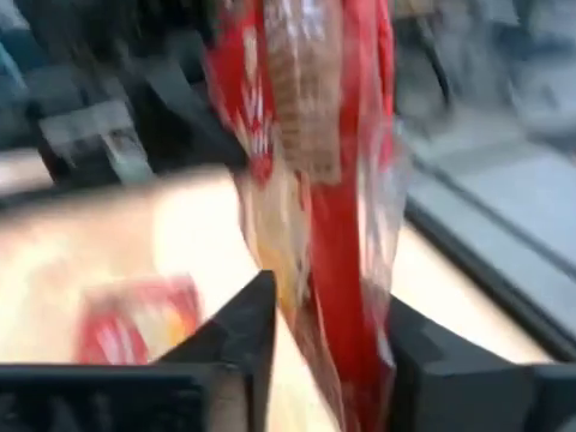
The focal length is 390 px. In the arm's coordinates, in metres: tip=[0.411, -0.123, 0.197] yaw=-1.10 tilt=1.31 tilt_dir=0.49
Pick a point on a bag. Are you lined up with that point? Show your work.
Bag: at (329, 180)
Where the gripper would land if lowered vertically: (302, 283)
Error right in the picture ~ 0.005 m
Error up in the picture ~ -0.012 m (measured in the arm's xy plane; from this camera angle, the point appears above the landing spot)
Picture right, in the arm's axes = (cos(yaw), sin(yaw)) = (cos(-1.10), sin(-1.10)) = (0.454, -0.891)
Picture up, in the arm's axes = (-sin(yaw), cos(yaw)) = (0.891, 0.454)
Move = error right * picture right + error up * picture up = 0.005 * (0.454, -0.891) + (-0.012) * (0.891, 0.454) = (-0.008, -0.010) m
Goal = tip + move = (0.411, -0.123) + (-0.008, -0.010) = (0.403, -0.133) m
Distance to move = sqrt((-0.008)**2 + (-0.010)**2) = 0.013 m
Lined up (within 0.02 m)? 0.013 < 0.02, so yes
